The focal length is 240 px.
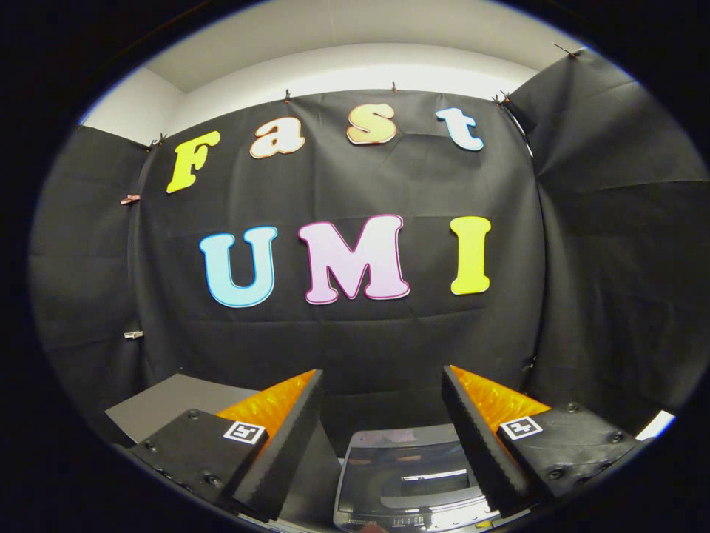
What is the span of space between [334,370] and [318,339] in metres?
0.146

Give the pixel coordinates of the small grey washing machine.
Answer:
(414,481)

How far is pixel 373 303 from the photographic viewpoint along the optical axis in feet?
2.591

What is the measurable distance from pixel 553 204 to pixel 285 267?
104.3 cm

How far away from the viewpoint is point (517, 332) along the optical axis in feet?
2.431

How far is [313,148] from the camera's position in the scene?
78.8 cm

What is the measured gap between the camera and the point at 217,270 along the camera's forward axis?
2.680 feet

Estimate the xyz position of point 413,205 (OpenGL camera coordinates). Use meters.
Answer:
(0.190, 0.237, -0.775)

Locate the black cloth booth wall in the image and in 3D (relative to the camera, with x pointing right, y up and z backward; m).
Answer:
(362, 348), at (0.022, -0.321, -0.790)

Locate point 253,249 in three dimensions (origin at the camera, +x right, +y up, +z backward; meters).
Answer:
(-0.364, 0.073, -0.811)

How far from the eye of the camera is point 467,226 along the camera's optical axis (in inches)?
29.96

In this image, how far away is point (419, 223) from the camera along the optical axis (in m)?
0.774

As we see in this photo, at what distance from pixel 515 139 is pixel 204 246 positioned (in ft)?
4.531

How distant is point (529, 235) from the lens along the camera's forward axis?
73.3cm

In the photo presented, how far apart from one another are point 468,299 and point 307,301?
0.555 meters

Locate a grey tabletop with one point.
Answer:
(159,407)

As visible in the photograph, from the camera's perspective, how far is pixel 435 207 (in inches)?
30.27
